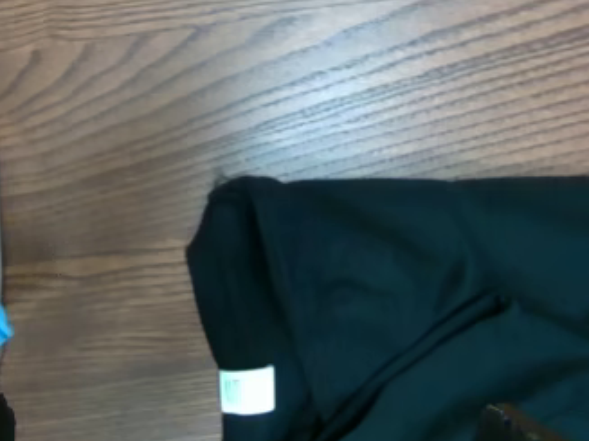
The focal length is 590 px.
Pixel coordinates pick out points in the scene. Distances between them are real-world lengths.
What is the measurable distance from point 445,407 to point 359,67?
0.206 meters

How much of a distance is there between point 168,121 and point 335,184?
104mm

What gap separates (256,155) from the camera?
1.126 ft

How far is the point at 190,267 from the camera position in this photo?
344mm

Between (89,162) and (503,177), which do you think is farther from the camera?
(503,177)

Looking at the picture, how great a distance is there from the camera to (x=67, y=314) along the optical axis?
340 millimetres

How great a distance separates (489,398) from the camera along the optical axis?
0.355 meters

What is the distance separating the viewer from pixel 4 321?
9.40 inches

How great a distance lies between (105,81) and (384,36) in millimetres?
164

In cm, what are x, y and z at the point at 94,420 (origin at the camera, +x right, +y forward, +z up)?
(-12.2, 34.8, -12.2)

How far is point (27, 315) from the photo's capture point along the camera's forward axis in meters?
0.338

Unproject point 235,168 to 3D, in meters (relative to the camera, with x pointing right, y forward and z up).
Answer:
(-0.035, 0.343, 0.031)

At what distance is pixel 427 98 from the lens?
0.351 metres

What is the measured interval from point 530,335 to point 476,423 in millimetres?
61

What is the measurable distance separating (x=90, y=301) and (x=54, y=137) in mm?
99

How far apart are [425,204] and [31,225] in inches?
9.10

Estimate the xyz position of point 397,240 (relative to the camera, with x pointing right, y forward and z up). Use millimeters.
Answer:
(58, 345, -11)

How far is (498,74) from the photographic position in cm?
35.4

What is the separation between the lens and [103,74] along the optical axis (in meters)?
0.329
